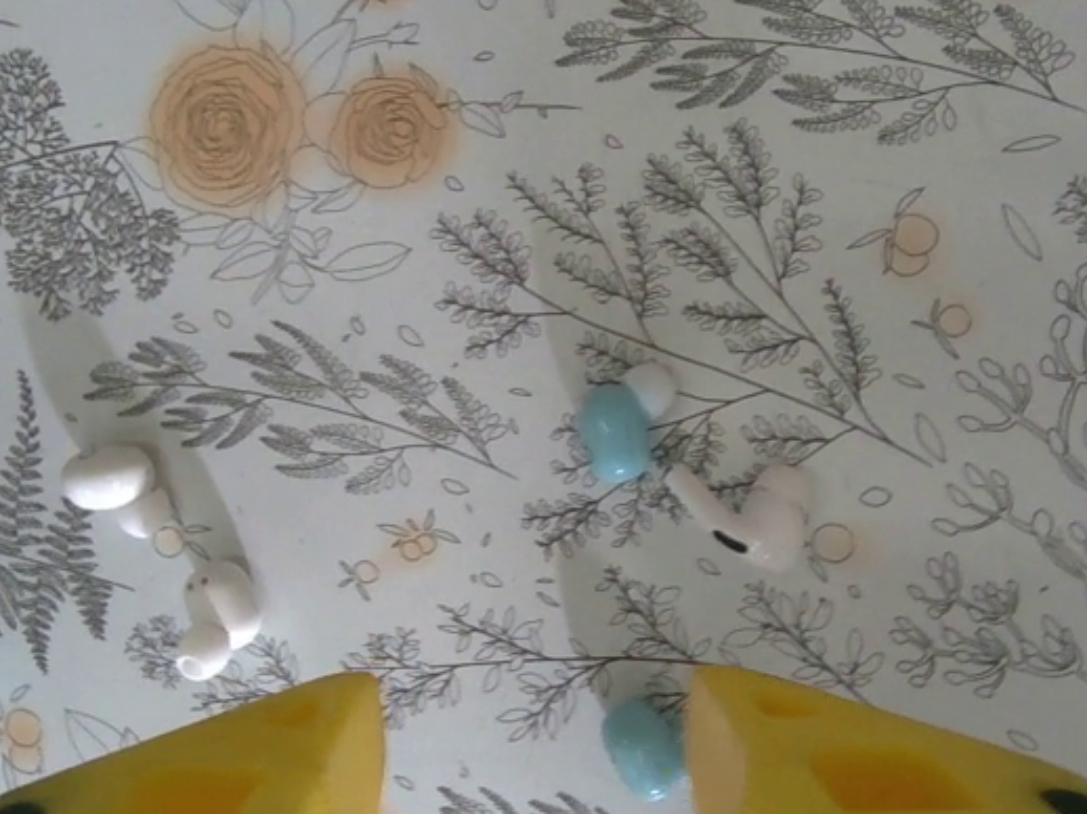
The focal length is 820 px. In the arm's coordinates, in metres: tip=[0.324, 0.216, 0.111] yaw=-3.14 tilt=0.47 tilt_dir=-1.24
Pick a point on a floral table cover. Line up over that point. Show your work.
Floral table cover: at (294, 194)
Where the gripper would land: (599, 551)
Gap right in the picture ≈ -0.071 m
Gap up in the picture ≈ 0.086 m
Picture right, in the arm's axes = (cos(yaw), sin(yaw)) = (cos(-3.14), sin(-3.14)) = (-1.000, -0.002)
Picture up, in the arm's axes = (-sin(yaw), cos(yaw)) = (0.002, -1.000)
Move = gap right × picture right + gap up × picture up = -0.071 × (-1.000, -0.002) + 0.086 × (0.002, -1.000) = (0.071, -0.086) m
Goal = tip + move = (0.324, 0.216) + (0.071, -0.086) = (0.395, 0.130) m
Length of the move = √(0.071² + (-0.086)²) = 0.112 m
Lined up before the move (within 0.02 m)? 0.112 ≥ 0.02, so no
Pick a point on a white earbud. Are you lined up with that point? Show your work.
White earbud: at (219, 592)
Where the gripper would land: (599, 551)
Gap right in the picture ≈ -0.088 m
Gap up in the picture ≈ -0.009 m
Picture right, in the arm's axes = (cos(yaw), sin(yaw)) = (cos(-3.14), sin(-3.14)) = (-1.000, -0.002)
Picture up, in the arm's axes = (-sin(yaw), cos(yaw)) = (0.002, -1.000)
Move = gap right × picture right + gap up × picture up = -0.088 × (-1.000, -0.002) + (-0.009) × (0.002, -1.000) = (0.088, 0.009) m
Goal = tip + move = (0.324, 0.216) + (0.088, 0.009) = (0.412, 0.225) m
Length of the move = √(0.088² + 0.009²) = 0.088 m
Lined up (within 0.02 m)? 0.088 ≥ 0.02, so no
